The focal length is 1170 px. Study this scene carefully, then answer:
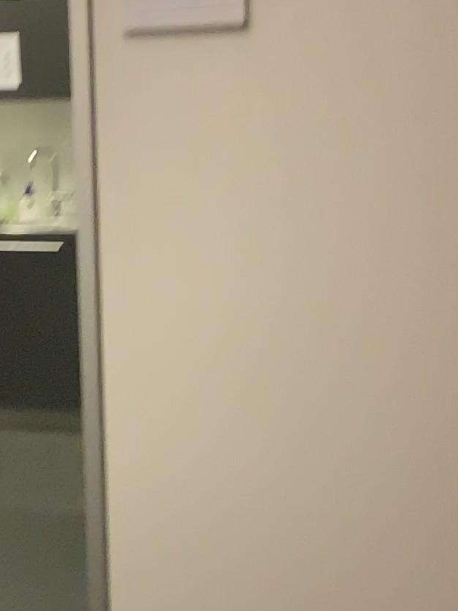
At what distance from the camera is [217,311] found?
6.62 feet

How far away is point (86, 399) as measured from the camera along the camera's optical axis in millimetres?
2106

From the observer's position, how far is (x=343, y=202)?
1.94 m

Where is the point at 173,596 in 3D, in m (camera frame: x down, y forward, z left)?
(0.53, 2.12, 0.10)

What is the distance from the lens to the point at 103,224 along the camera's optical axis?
2028 millimetres

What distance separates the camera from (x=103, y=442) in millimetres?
2099

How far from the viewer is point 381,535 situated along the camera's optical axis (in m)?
2.02

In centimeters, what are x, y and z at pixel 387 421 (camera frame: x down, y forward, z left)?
(20, 199, -27)

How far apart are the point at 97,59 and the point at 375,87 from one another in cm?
47

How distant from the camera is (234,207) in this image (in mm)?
1985

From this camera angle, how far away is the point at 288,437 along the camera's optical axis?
2027 millimetres

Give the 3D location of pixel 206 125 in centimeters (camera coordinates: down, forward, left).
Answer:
(-30, 197, 4)

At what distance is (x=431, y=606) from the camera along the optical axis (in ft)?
6.63
